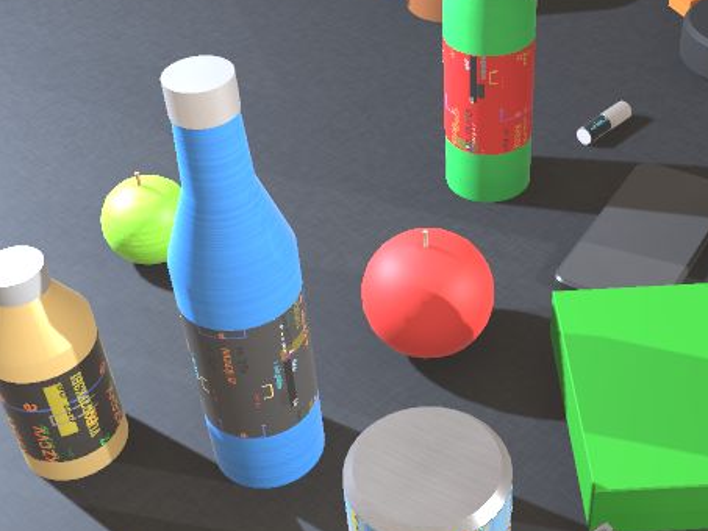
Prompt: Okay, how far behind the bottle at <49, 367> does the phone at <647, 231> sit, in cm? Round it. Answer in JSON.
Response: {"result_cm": 16}

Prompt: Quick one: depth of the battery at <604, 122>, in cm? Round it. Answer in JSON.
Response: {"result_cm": 77}

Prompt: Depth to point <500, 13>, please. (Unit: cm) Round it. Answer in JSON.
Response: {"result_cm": 64}

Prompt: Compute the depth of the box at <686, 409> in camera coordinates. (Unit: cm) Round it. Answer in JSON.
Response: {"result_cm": 52}

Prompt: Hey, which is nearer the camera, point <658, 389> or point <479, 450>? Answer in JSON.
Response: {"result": "point <479, 450>"}

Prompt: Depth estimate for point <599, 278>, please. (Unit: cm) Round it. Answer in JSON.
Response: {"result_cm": 65}

